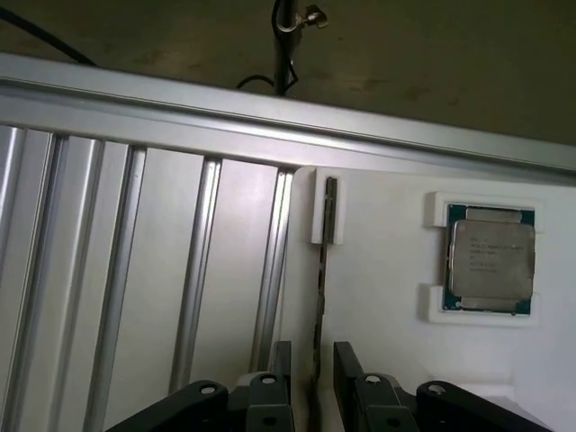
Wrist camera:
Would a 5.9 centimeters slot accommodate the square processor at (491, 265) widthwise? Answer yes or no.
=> Yes.
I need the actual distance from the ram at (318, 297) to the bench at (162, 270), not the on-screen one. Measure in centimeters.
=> 8.2 centimeters.
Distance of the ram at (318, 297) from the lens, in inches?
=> 6.9 inches.
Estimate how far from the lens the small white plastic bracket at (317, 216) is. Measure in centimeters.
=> 16.1 centimeters.
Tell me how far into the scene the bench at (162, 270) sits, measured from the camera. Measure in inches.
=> 7.3 inches.
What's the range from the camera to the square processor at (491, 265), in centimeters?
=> 17.2 centimeters.
